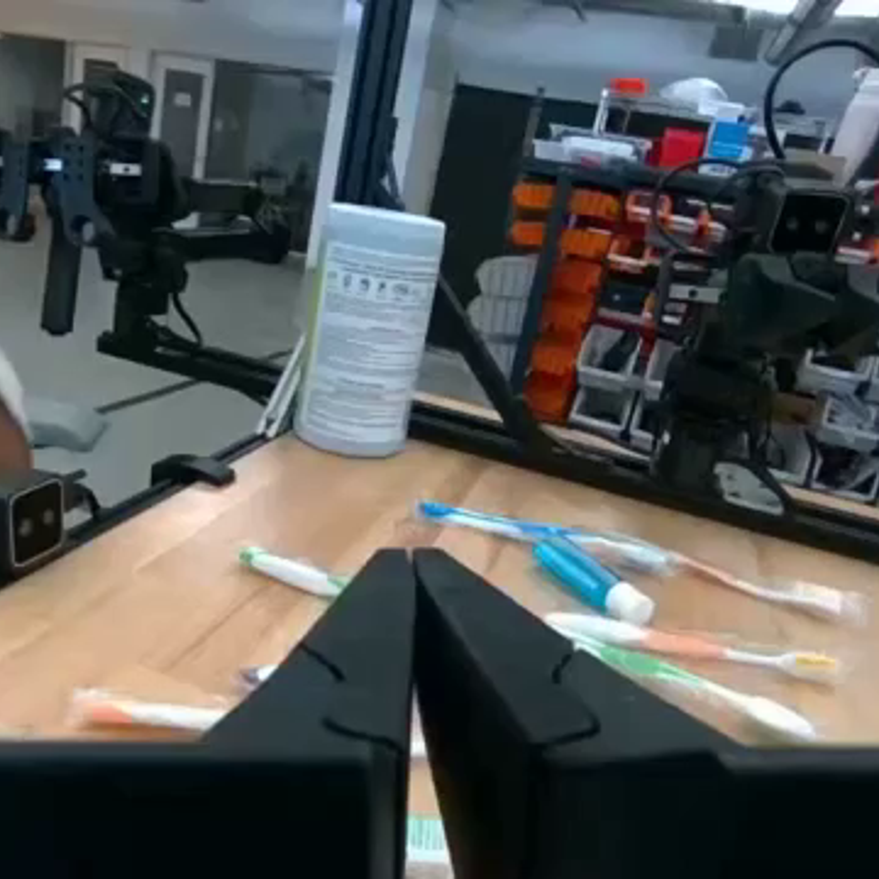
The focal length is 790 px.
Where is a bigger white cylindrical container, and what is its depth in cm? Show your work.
Location: (365, 330)
Edges: (344, 455), (388, 210)
Span in pixels = √((388 - 344)² + (455 - 210)²) = 249 px
Actual span ≈ 18.8 cm
Distance from the camera = focal length · actual span / span in pixels = 790 · 18.8 / 249 = 59.6 cm
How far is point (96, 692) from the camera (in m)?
0.327
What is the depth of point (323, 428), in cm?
62.5
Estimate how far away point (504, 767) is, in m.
0.066
